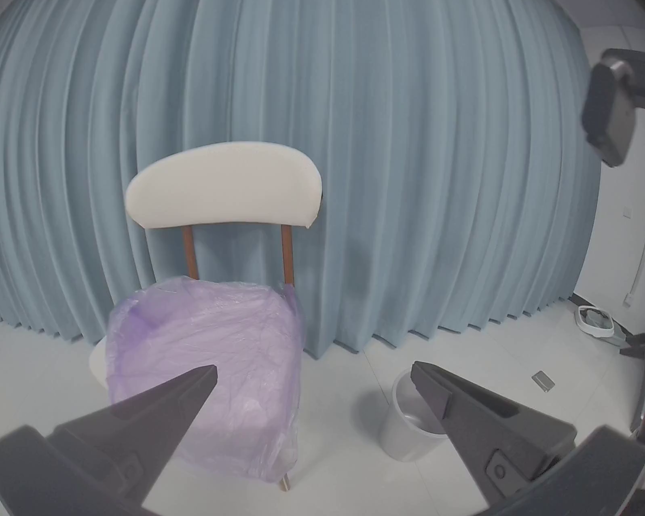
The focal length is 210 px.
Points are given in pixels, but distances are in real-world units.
measured distance the spot at 319,344 to the spot at 476,268: 79.6 cm
est. distance the spot at 299,186 to the spot at 345,421: 72.1 cm
farther from viewpoint the spot at 299,186 vs the spot at 476,268: the spot at 476,268
the spot at 375,198 z-depth: 63.1 cm
the spot at 319,344 depth value: 79.5 cm
